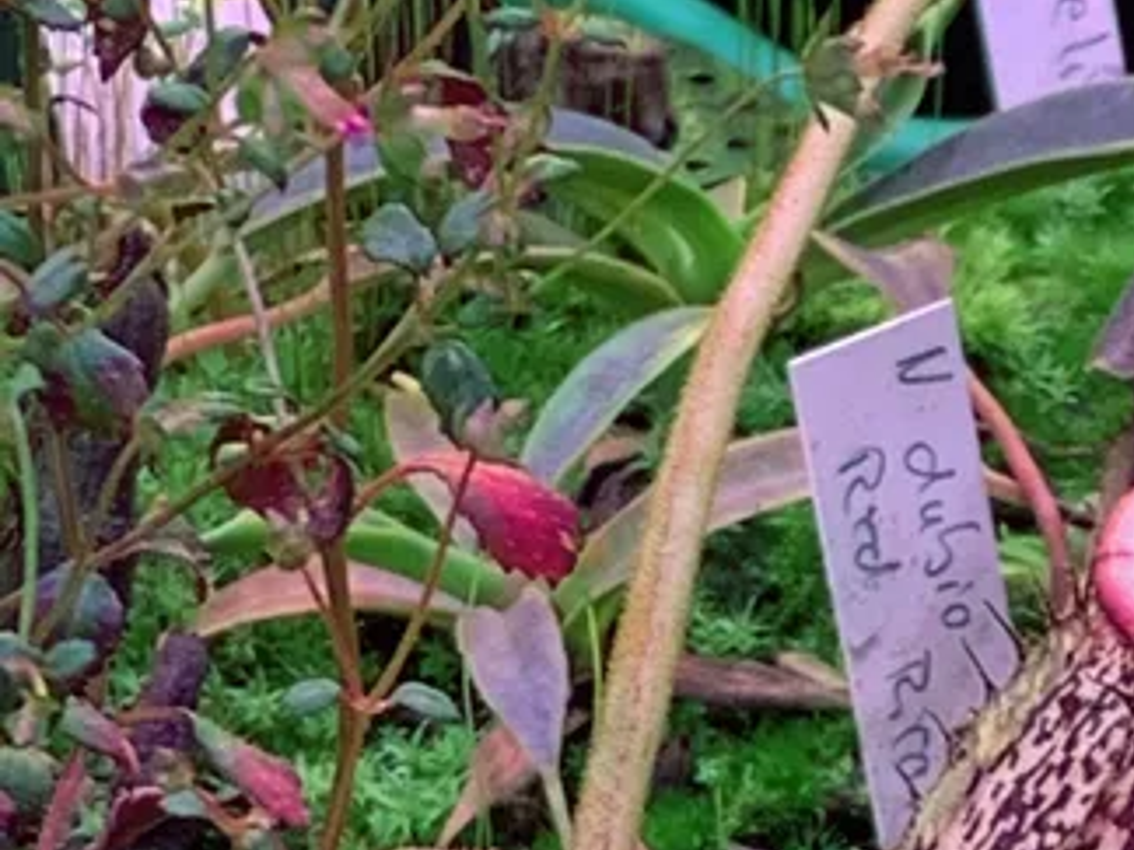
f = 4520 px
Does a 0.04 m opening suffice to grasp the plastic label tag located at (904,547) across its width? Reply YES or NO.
YES
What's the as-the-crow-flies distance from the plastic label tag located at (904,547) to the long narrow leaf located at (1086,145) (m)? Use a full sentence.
In the real scene, the plastic label tag located at (904,547) and the long narrow leaf located at (1086,145) are separated by 0.150 m, point to point.
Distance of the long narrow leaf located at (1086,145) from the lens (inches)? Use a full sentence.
The range from the camera to the long narrow leaf located at (1086,145) is 27.4 in.
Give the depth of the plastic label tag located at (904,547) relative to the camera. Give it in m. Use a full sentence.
Measured from the camera, the plastic label tag located at (904,547) is 0.571 m away.
